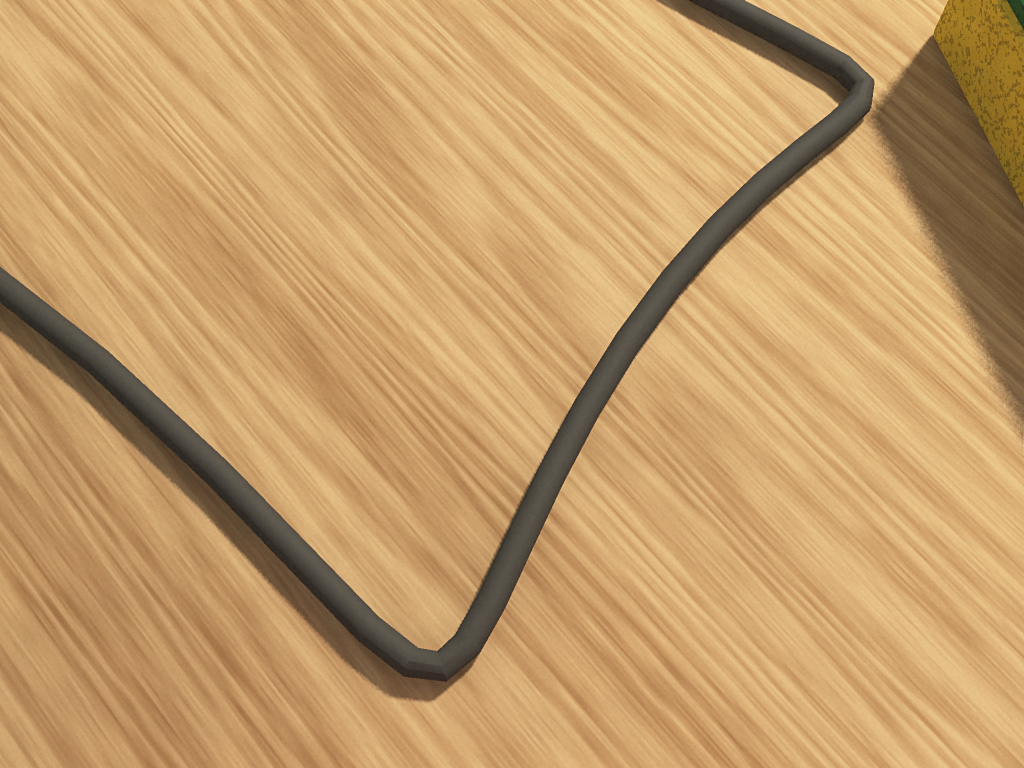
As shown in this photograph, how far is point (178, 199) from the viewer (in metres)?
0.30

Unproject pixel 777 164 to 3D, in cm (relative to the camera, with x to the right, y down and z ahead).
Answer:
(6.1, -5.0, 29.7)

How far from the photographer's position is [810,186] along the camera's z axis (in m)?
0.30

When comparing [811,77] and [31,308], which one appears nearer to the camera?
[31,308]

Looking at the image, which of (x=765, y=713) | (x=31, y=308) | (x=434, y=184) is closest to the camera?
(x=765, y=713)

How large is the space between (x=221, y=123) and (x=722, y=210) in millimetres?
120

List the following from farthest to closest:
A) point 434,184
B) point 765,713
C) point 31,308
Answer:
point 434,184 → point 31,308 → point 765,713

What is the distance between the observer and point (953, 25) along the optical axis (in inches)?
12.12

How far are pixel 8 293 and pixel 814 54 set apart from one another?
0.638 feet

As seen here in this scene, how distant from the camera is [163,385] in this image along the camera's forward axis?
11.01 inches

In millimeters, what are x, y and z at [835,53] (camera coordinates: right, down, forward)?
(78, -79, 310)

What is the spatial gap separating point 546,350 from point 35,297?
0.368 feet

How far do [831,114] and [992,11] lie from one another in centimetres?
4.1

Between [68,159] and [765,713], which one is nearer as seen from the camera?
[765,713]

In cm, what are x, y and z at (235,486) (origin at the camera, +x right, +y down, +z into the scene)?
(-5.6, 2.1, 26.4)

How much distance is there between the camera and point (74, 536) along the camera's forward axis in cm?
26.6

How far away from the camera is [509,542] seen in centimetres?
26.0

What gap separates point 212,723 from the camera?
251 millimetres

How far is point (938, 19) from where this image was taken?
32.3 cm

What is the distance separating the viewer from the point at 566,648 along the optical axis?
257 millimetres

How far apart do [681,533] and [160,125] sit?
0.16m

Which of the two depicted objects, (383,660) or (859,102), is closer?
(383,660)

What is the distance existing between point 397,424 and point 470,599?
41 mm
